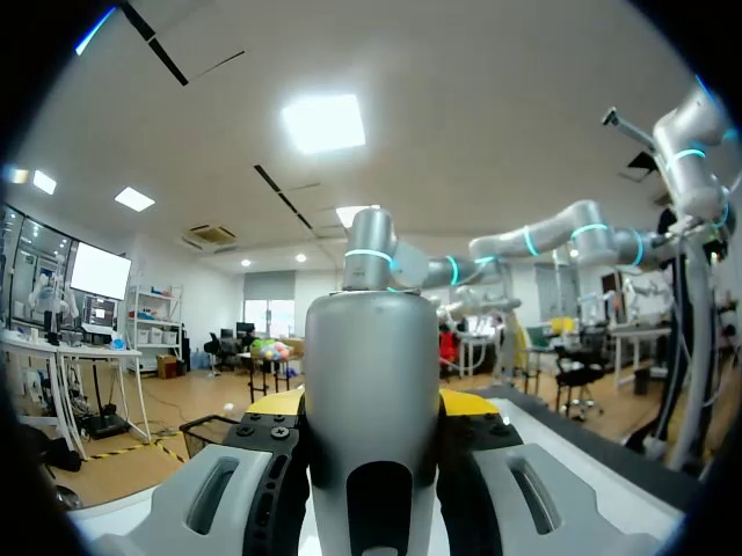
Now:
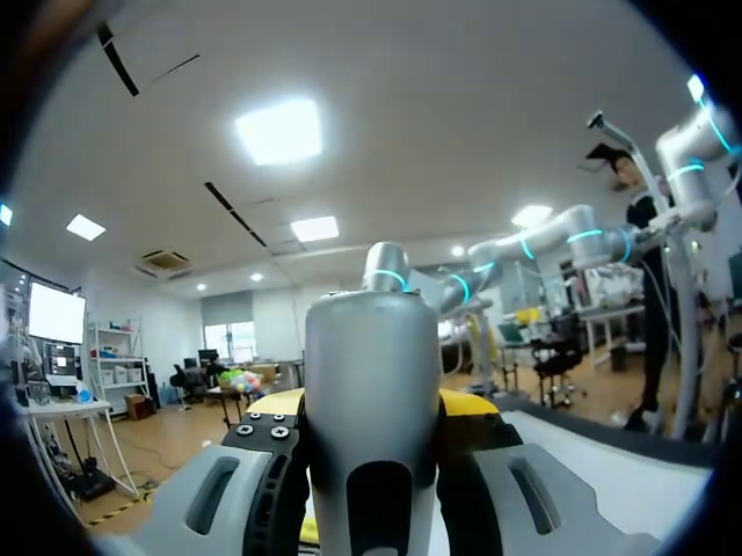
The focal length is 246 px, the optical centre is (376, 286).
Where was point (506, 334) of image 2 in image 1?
[533, 338]
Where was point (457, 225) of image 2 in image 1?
[500, 224]
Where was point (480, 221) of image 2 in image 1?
[523, 223]
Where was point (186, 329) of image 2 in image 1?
[226, 301]
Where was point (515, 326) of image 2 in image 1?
[545, 332]
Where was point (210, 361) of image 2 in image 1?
[246, 333]
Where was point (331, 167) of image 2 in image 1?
[374, 157]
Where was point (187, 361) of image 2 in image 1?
[223, 332]
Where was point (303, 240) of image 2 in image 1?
[347, 226]
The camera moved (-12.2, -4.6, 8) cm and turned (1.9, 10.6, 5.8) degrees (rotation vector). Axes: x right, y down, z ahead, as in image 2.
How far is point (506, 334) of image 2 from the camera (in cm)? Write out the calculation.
Match in image 1: (533, 338)
Lens distortion: too large to triangulate
Estimated depth ≈ 234.5 cm
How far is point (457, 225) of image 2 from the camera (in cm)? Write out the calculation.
Match in image 1: (500, 224)
Lens distortion: too large to triangulate
Estimated depth ≈ 386.0 cm
